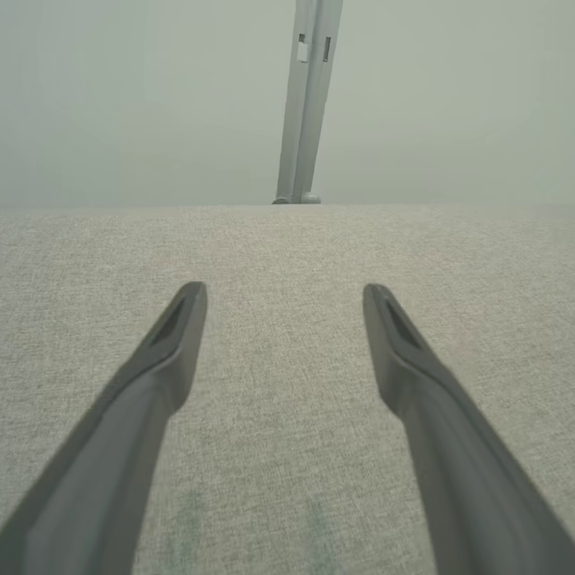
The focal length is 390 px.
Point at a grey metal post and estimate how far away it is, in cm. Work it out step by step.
Pixel: (309, 97)
Endpoints: (286, 99), (326, 104)
Apparent size = √((326 − 286)² + (104 − 99)²) = 40 px
True size ≈ 6.9 cm
Depth = focal length × true size / apparent size = 390 × 6.9 / 40 = 67.3 cm
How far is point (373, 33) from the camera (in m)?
0.608
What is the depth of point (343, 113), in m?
0.670
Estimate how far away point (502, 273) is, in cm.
30.5
